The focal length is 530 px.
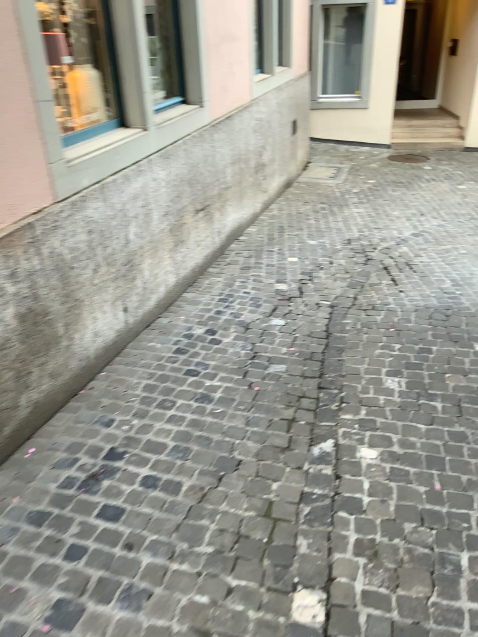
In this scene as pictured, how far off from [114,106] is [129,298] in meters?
1.19

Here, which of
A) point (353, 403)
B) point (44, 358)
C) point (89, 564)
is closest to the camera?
point (89, 564)

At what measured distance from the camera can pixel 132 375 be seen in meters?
2.93

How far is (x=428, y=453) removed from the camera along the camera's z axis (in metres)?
2.31

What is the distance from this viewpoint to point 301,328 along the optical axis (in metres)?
3.52

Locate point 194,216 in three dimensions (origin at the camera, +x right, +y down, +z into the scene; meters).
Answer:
(-0.35, -0.76, 4.19)

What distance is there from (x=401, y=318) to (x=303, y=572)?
2.23 meters

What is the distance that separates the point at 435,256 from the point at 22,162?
3.79 m

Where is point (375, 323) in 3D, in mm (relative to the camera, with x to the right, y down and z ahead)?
(938, 81, 3580)

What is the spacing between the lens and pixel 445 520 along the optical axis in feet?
6.43

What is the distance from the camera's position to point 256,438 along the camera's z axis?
2.44 metres

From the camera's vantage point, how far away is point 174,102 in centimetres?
420

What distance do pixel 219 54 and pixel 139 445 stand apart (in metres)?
3.27

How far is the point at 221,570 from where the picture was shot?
1.78 metres

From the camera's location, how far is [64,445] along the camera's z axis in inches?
92.7

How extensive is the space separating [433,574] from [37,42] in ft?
8.47

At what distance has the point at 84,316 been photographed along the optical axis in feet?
9.09

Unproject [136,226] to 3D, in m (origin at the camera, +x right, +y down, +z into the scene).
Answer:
(-0.62, -0.53, 3.25)

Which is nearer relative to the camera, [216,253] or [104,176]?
[104,176]

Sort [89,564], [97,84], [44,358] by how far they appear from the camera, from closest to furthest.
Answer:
[89,564]
[44,358]
[97,84]

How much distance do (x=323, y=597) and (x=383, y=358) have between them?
1.68 metres

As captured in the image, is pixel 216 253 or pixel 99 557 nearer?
pixel 99 557

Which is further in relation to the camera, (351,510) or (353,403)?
(353,403)
